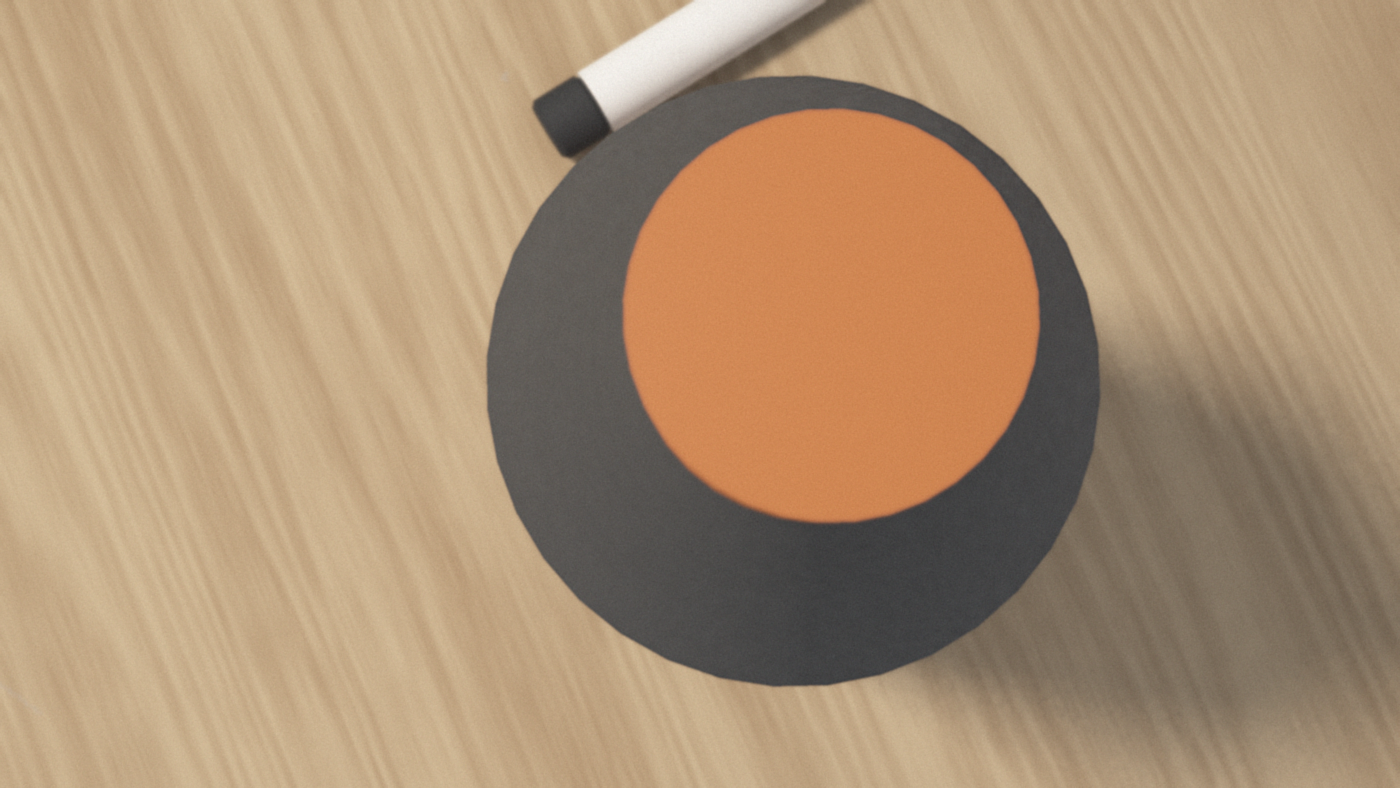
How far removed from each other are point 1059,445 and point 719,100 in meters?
0.048

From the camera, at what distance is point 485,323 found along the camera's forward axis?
287 millimetres

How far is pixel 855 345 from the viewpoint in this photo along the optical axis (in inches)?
4.63

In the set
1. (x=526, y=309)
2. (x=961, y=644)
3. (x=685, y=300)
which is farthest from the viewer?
(x=961, y=644)

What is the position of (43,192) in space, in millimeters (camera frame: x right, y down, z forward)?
(-116, -36, 289)

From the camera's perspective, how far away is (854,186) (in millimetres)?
118

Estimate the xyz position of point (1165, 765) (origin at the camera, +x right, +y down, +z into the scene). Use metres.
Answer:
(0.080, 0.064, 0.281)

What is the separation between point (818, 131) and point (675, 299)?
16 millimetres

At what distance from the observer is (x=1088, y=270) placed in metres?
0.288

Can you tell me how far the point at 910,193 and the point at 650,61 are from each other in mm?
168

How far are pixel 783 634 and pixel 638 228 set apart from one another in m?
0.041

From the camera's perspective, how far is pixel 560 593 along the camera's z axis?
0.284m

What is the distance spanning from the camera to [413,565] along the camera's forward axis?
0.284 metres

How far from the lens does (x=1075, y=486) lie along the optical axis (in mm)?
166

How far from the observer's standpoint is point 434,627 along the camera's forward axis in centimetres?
28.3

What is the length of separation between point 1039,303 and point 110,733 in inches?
7.76

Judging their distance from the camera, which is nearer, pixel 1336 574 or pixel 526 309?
pixel 526 309

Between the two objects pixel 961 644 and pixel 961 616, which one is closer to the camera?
pixel 961 616

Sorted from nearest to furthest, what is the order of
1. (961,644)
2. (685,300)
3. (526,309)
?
(685,300)
(526,309)
(961,644)

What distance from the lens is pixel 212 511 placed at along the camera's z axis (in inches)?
11.21

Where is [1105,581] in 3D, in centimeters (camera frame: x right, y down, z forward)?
(7.0, 3.3, 28.3)

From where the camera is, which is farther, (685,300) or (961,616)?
(961,616)

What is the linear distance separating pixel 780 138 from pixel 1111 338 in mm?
181
